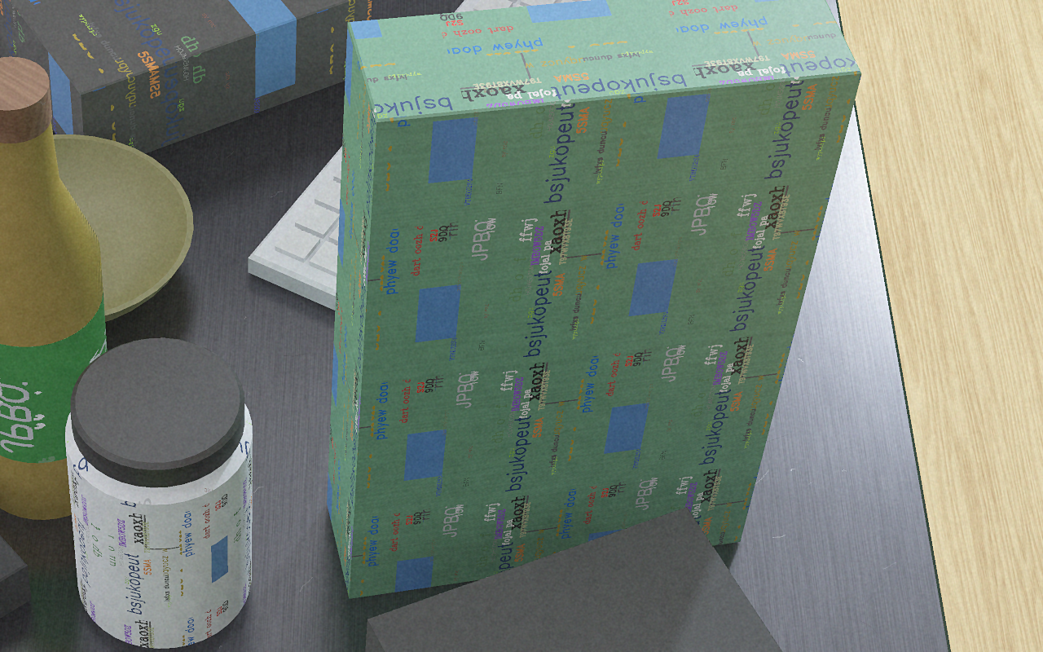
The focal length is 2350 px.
(1) Estimate depth: the jar at pixel (160, 491).
A. 174.5 centimeters
B. 91.7 centimeters
Solution: B. 91.7 centimeters
(2) Using depth, how far is the jar at pixel (160, 491) from the box at pixel (569, 271)?
A. 18.2 centimeters
B. 10.2 centimeters
Solution: A. 18.2 centimeters
(3) What is the distance between the camera and the box at pixel (569, 271)?
A. 44.8 centimeters
B. 89.6 centimeters
C. 22.4 centimeters
Solution: B. 89.6 centimeters
(4) Say how much deeper the spot at (988, 74) sits than the spot at (203, 1).
A. 138.7 centimeters
B. 916.9 centimeters
C. 488.6 centimeters
D. 260.3 centimeters
Solution: A. 138.7 centimeters
(5) So is the spot at (701, 562) further from the camera than 50 centimeters, would you say?
A. Yes
B. No
Solution: A. Yes
